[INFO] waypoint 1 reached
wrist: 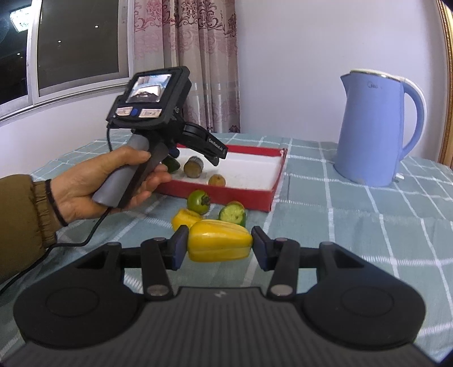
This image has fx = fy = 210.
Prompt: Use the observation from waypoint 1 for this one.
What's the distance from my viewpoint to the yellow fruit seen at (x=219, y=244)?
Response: approximately 0.121 m

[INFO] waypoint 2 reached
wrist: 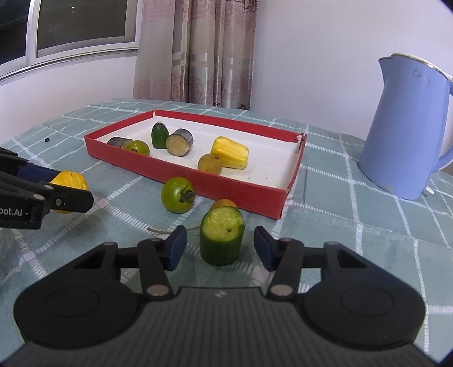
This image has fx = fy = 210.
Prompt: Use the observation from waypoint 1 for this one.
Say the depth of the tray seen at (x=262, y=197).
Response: approximately 0.285 m

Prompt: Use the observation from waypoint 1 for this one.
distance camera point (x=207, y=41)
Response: approximately 0.999 m

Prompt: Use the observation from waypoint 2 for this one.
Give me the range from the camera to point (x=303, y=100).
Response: approximately 1.069 m

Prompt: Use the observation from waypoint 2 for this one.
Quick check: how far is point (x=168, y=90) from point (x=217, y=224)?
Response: approximately 0.883 m

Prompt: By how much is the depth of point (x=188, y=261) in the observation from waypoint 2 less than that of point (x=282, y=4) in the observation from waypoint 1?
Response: 0.745 m

